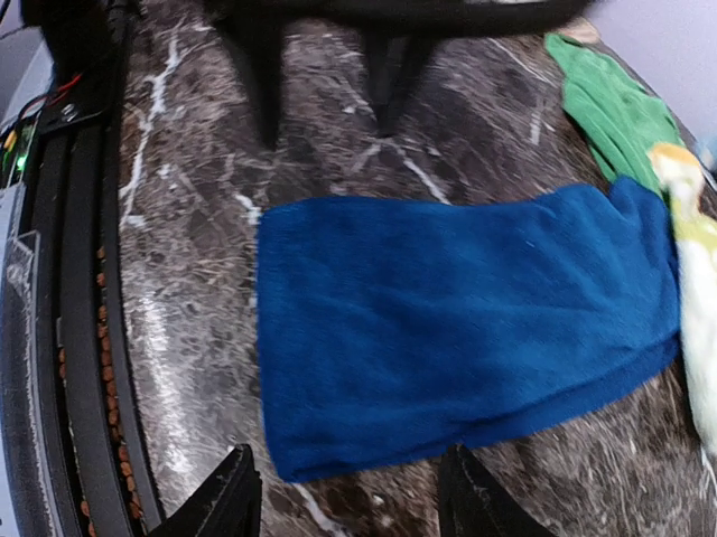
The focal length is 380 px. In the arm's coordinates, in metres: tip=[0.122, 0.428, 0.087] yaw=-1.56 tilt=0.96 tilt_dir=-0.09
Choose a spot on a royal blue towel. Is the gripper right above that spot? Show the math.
Royal blue towel: at (427, 327)
Going straight down, the gripper lands at: (327, 464)
Offset right in the image: about 0.048 m
Offset up in the image: about 0.064 m
Image right, in the arm's axes = (cos(yaw), sin(yaw)) = (cos(-1.56), sin(-1.56)) = (0.011, -1.000)
Image up, in the arm's axes = (-sin(yaw), cos(yaw)) = (1.000, 0.011)
Move = offset right * image right + offset up * image up = 0.048 * (0.011, -1.000) + 0.064 * (1.000, 0.011) = (0.065, -0.047) m
Target = tip + move = (0.122, 0.428) + (0.065, -0.047) = (0.187, 0.381) m
Distance to move = sqrt(0.065^2 + (-0.047)^2) = 0.080 m
Lined up (within 0.02 m)? 0.080 >= 0.02, so no
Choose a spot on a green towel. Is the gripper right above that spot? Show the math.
Green towel: at (623, 122)
Going straight down, the gripper lands at: (327, 464)
Offset right in the image: about 0.262 m
Offset up in the image: about 0.250 m
Image right, in the arm's axes = (cos(yaw), sin(yaw)) = (cos(-1.56), sin(-1.56)) = (0.011, -1.000)
Image up, in the arm's axes = (-sin(yaw), cos(yaw)) = (1.000, 0.011)
Move = offset right * image right + offset up * image up = 0.262 * (0.011, -1.000) + 0.250 * (1.000, 0.011) = (0.253, -0.259) m
Target = tip + move = (0.122, 0.428) + (0.253, -0.259) = (0.375, 0.169) m
Distance to move = sqrt(0.253^2 + (-0.259)^2) = 0.362 m
Lined up (within 0.02 m)? 0.362 >= 0.02, so no
